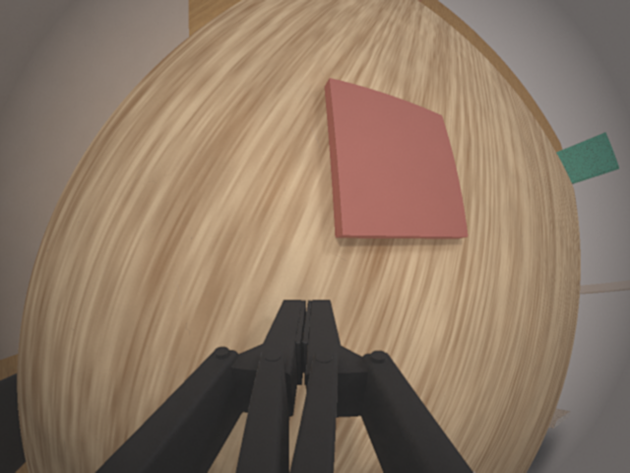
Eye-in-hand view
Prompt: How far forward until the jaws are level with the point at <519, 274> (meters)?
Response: approximately 0.090m

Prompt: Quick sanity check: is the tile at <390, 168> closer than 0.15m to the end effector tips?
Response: yep

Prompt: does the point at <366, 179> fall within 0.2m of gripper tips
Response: yep

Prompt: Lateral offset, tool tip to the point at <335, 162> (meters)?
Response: right 0.014m

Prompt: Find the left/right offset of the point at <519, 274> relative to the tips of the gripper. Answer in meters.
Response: right 0.219m

